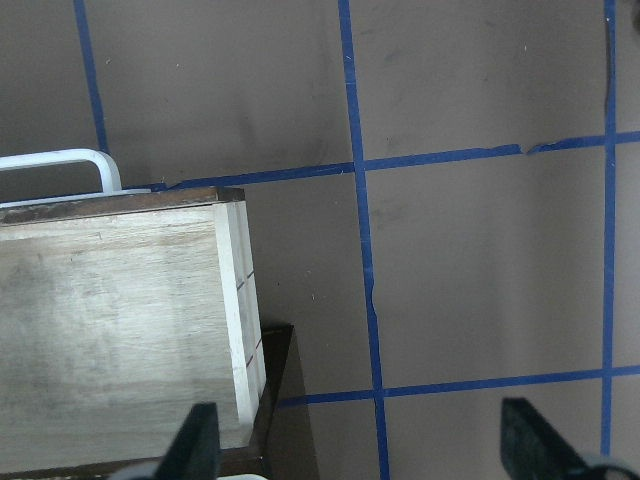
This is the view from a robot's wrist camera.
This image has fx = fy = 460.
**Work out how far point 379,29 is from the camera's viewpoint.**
425 mm

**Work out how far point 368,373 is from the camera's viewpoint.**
490 mm

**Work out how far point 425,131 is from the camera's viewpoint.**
441 mm

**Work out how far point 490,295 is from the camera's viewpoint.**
470 mm

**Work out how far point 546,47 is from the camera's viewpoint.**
424 mm

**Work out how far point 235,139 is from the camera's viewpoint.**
448 mm

